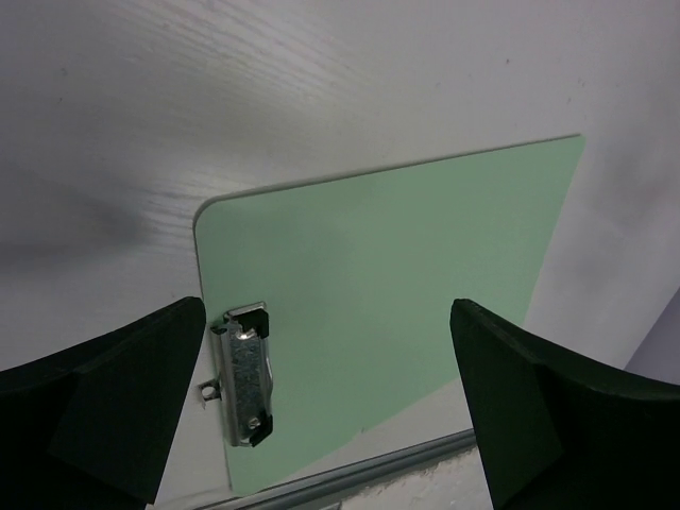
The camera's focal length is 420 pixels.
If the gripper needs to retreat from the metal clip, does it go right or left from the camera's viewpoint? Right
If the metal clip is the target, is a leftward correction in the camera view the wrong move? No
